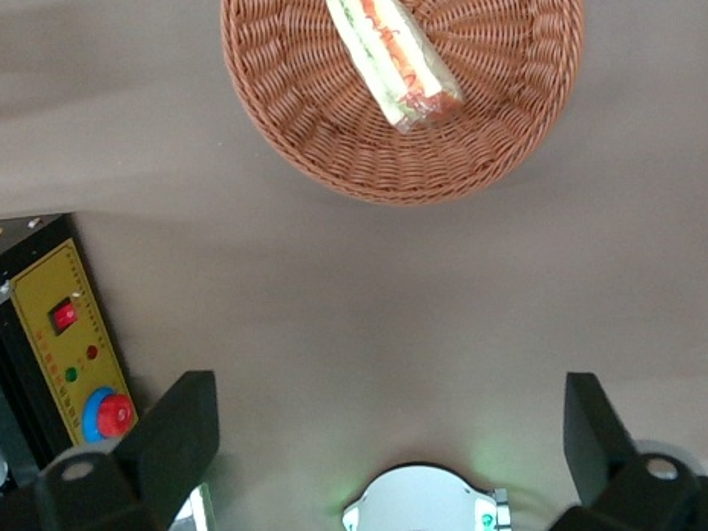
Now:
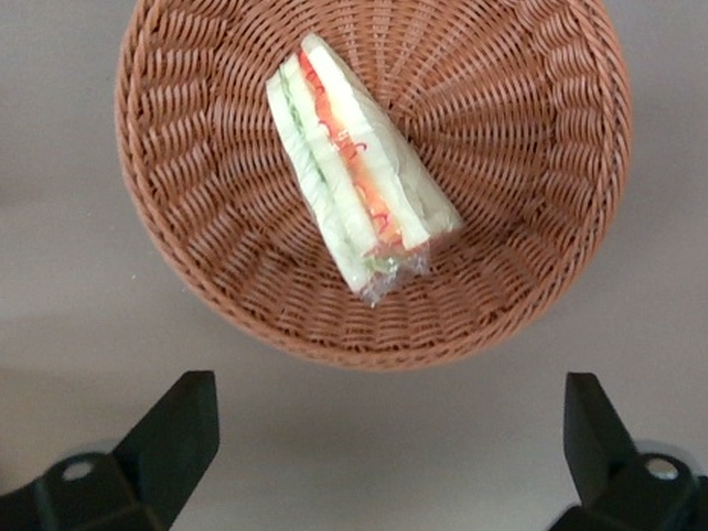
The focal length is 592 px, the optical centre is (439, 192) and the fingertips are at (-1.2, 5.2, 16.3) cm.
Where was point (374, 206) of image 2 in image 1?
[405, 70]
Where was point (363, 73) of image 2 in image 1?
out of view
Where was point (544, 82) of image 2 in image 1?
out of view
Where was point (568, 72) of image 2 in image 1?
out of view
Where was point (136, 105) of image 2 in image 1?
[236, 6]
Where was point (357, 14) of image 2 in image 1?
out of view
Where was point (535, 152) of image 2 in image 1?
[517, 48]
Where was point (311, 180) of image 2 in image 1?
[361, 56]
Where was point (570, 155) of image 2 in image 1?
[541, 49]
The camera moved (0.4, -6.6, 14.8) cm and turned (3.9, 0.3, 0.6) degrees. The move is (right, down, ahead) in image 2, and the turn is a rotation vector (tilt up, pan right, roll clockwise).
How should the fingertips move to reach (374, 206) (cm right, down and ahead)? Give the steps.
Match in image 1: (405, 70)
Lens distortion: small
Without the rotation = (405, 70) rotated by (-3.9, -0.3, -0.6) degrees = (401, 112)
Disparity in y = 112 - 206 = -94 px
Pixels from centre = 112 - 192 = -80 px
Depth = (focal length × move down - pixels from centre × move ahead) / disparity = (592 × (-6.6) - (-80) × 14.8) / (-94) = (-3907.2 - (-1184)) / (-94) = -2723.2 / (-94) = 29.0 cm
Right of the camera = (x - centre x) × depth / focal length = (374 - 439) × 29.0 / 592 = -3.2 cm
Down from the camera = (y - centre y) × depth / focal length = (206 - 192) × 29.0 / 592 = 0.7 cm
From the fingertips = (right, down, depth) - fingertips = (-3.2, 0.7, 29.0) - (-1.2, 5.2, 16.3) = (-2.0, -4.5, 12.7) cm
Between the fingers? no
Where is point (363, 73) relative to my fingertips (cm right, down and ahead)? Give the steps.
Match in image 1: out of view, so can't triangulate
Estimated depth ≈ 36.0 cm
Right of the camera = (x - centre x) × depth / focal length = (363 - 439) × 36.0 / 592 = -4.6 cm
Down from the camera = (y - centre y) × depth / focal length = (73 - 192) × 36.0 / 592 = -7.2 cm
From the fingertips = (right, down, depth) - fingertips = (-4.6, -7.2, 36.0) - (-1.2, 5.2, 16.3) = (-3.4, -12.4, 19.7) cm
Between the fingers? no
